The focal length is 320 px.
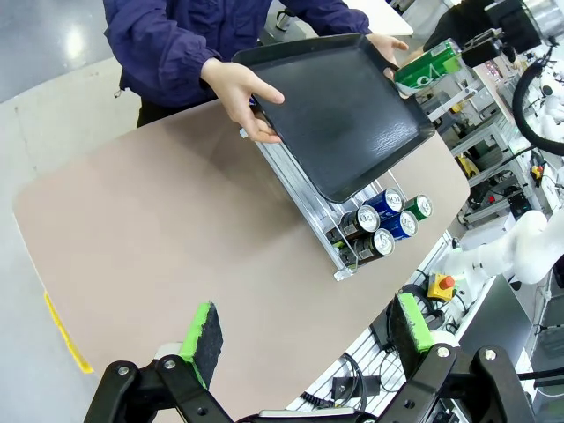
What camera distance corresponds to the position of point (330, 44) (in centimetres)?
59.3

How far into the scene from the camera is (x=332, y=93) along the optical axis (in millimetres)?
570

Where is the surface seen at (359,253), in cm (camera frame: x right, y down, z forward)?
(14.7, 7.1, 59.1)

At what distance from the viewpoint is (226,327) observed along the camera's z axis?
523 mm

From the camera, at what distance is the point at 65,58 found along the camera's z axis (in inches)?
55.70

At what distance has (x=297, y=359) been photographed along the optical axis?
55.5cm

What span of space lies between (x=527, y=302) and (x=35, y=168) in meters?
4.30

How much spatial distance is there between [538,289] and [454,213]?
3325 millimetres

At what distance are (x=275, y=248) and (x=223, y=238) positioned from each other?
0.10 m

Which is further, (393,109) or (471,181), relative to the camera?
(471,181)

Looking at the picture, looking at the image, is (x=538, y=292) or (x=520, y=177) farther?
(x=538, y=292)

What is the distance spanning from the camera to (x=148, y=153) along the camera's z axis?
56.2cm

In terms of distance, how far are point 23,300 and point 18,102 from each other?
3.436ft

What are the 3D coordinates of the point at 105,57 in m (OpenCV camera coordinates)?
(-1.042, -0.935, 1.529)

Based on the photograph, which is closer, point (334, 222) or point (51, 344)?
point (334, 222)

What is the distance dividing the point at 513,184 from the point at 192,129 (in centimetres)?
254.1

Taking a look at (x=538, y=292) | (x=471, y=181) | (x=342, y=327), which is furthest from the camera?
(x=538, y=292)

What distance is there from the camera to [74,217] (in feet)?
1.54

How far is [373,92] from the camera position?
62.4cm

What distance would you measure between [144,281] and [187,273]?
0.07 m

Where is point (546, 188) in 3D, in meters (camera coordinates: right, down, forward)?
(1.921, -0.199, 1.732)

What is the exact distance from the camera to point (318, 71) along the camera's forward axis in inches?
22.56

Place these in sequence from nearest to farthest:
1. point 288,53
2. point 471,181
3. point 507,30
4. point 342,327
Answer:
point 507,30 → point 288,53 → point 342,327 → point 471,181
